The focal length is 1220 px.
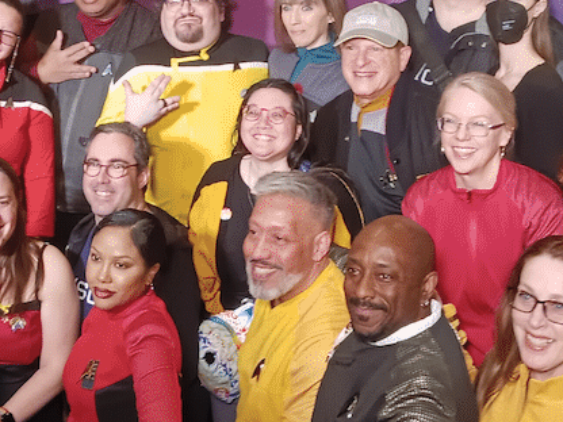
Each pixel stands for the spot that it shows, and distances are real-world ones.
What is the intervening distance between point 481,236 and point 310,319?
20.4 inches

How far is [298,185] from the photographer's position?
10.4 ft

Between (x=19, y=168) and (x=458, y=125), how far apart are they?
157cm

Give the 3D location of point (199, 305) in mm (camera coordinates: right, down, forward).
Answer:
(-240, 275, 3553)

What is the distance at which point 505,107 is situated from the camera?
10.6ft

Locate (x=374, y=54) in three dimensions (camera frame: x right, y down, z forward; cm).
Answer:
(28, -48, 378)

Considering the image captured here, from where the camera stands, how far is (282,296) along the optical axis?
123 inches

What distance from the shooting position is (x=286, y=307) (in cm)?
308

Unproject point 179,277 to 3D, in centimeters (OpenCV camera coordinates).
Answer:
(-30, 19, 351)

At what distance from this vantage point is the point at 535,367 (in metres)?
2.57

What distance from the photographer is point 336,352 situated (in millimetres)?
2884

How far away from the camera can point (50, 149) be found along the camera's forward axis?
4.06m

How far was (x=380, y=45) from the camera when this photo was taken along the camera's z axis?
3.78 metres

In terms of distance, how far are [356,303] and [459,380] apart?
0.28 meters

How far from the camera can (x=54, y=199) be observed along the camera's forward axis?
4149 millimetres

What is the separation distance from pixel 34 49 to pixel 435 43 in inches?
59.2
